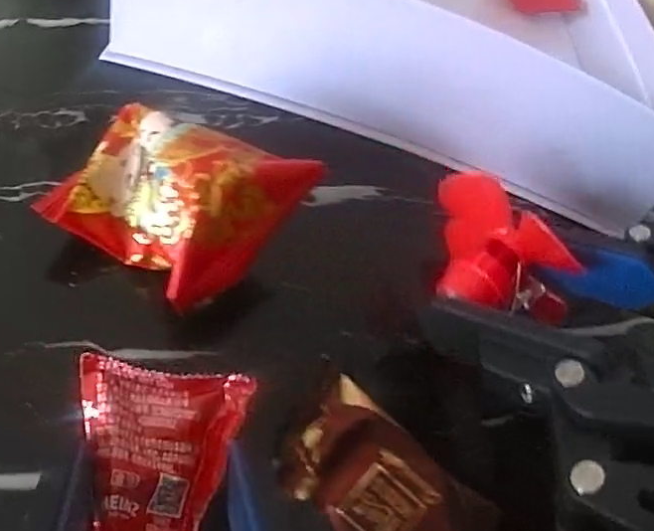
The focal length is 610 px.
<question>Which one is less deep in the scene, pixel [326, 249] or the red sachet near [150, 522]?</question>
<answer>red sachet near [150, 522]</answer>
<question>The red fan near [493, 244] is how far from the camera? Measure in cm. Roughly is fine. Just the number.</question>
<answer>17</answer>
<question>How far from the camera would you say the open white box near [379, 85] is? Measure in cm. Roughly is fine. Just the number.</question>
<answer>20</answer>
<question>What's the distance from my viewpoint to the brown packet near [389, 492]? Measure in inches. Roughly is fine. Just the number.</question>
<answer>5</answer>
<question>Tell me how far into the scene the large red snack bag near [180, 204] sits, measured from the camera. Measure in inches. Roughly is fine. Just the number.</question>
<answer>6</answer>
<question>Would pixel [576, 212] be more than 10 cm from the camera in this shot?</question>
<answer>yes</answer>
